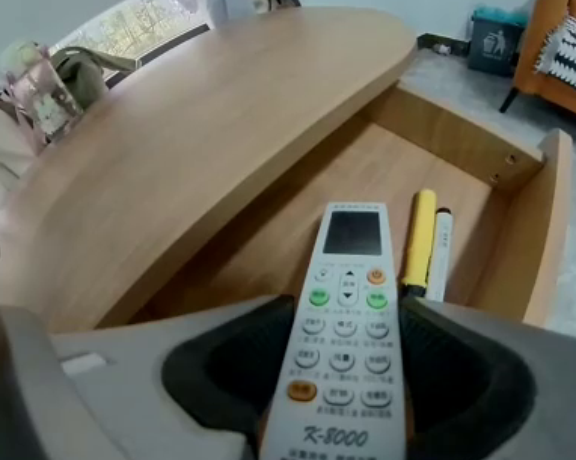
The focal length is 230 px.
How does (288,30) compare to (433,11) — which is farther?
(433,11)

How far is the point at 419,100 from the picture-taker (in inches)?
6.64

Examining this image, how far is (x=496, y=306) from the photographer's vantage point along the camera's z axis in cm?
10.6

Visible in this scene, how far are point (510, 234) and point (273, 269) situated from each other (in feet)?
0.68

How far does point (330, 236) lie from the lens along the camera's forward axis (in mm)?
118

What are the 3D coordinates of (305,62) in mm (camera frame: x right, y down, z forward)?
(8, -144, 165)

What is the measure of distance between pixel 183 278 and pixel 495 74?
143.0cm

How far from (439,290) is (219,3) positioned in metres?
0.64

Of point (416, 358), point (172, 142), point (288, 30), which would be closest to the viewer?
point (416, 358)

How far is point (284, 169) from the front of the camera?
0.12 metres

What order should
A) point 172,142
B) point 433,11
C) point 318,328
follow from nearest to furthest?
point 318,328
point 172,142
point 433,11

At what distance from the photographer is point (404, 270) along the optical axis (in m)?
0.17

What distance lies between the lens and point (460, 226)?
17.3 cm

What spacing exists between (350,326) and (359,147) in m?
0.20

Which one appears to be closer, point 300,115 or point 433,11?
point 300,115

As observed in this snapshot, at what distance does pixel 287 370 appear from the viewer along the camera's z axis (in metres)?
0.09

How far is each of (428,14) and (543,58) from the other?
0.86m

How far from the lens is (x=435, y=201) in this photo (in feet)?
0.58

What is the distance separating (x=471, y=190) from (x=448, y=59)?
1272mm

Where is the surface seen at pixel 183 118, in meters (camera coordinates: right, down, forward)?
(-0.090, -0.086, 0.172)

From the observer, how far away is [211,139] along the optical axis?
141mm

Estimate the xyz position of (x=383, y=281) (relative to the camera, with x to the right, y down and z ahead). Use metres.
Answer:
(0.043, 0.025, 0.100)

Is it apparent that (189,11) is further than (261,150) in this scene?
Yes
